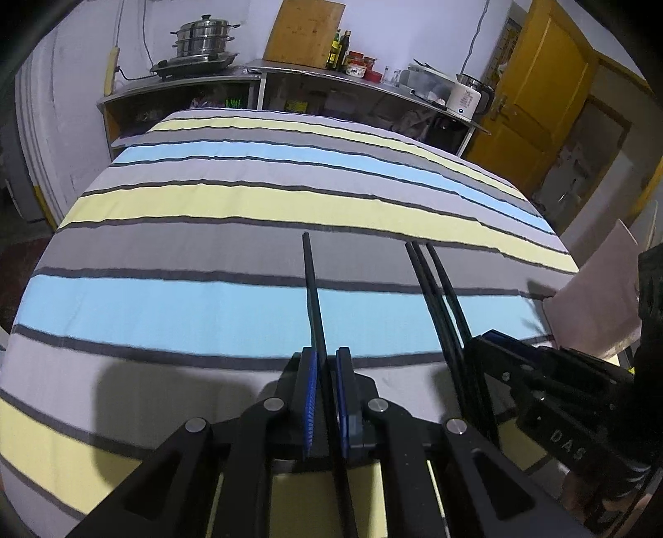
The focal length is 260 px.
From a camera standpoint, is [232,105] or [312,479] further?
[232,105]

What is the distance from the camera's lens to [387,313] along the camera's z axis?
0.157 metres

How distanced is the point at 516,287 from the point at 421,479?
0.242 metres

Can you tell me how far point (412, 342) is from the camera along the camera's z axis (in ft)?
0.487

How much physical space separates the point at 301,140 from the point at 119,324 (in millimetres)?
288

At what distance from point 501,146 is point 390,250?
1.597 metres

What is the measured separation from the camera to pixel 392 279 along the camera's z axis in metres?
0.175

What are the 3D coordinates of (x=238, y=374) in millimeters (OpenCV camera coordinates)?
(-45, 42, 115)

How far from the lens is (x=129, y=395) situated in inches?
3.58

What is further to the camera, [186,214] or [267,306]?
[186,214]

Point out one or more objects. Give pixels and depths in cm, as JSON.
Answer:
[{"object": "striped bench", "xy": [207, 207], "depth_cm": 17.6}, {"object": "single black chopstick", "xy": [312, 289], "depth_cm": 15.5}]

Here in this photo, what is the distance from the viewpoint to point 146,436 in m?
0.083

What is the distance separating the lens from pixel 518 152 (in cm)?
112.6

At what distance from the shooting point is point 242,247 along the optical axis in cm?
16.1

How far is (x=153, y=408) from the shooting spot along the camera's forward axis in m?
0.093

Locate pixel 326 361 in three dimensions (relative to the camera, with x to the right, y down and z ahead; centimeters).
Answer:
(-0.1, 3.7, 12.9)

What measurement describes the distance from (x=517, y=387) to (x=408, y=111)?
5.042ft

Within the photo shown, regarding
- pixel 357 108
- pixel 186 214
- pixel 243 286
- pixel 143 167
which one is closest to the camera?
pixel 243 286
